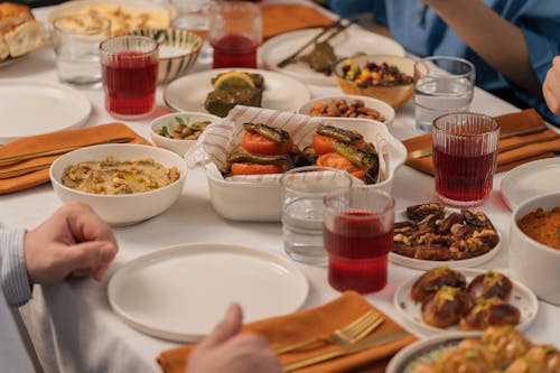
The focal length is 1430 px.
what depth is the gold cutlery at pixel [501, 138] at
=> 2.12 metres
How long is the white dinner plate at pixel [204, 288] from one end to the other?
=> 0.23 metres
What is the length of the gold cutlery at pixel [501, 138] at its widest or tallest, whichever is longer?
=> 0.20 metres
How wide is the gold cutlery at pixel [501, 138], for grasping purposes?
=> 0.02 metres
